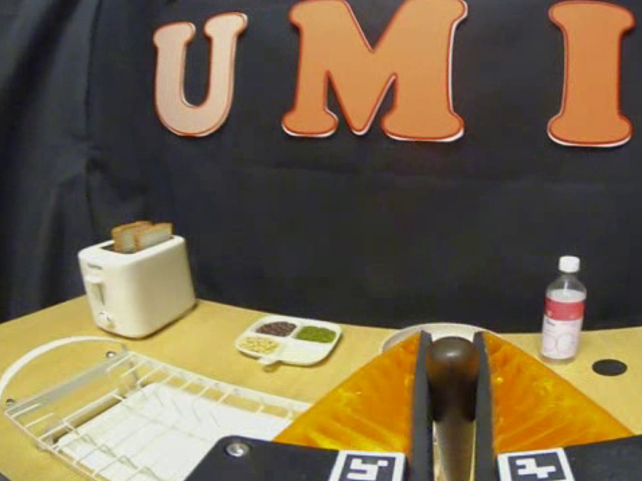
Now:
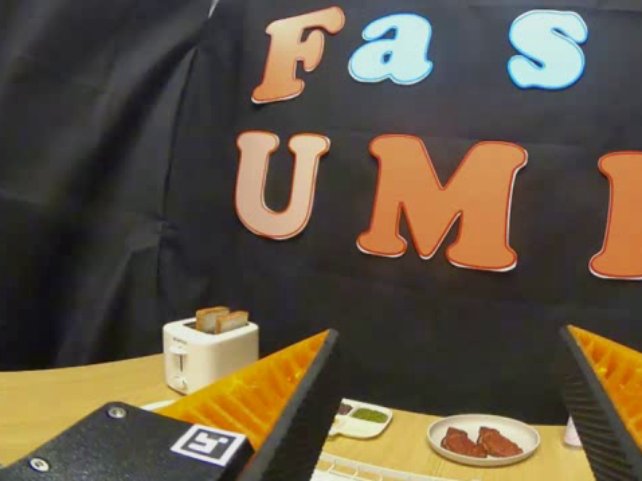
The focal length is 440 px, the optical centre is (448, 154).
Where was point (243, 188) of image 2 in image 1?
[162, 87]
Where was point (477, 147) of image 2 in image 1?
[409, 1]
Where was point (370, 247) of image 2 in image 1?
[296, 128]
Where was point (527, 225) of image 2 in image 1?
[472, 85]
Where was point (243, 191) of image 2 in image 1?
[162, 90]
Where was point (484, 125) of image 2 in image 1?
out of view
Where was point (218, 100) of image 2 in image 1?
[134, 5]
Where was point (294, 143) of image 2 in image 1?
[210, 26]
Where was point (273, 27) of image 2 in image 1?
out of view
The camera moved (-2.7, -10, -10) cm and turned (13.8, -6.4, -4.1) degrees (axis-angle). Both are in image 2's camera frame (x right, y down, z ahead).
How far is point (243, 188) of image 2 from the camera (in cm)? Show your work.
Match in image 1: (162, 87)
Lens distortion: too large to triangulate
Depth by eye ≈ 104.9 cm
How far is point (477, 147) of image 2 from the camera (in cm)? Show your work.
Match in image 1: (409, 1)
Lens distortion: too large to triangulate
Depth by eye ≈ 91.9 cm
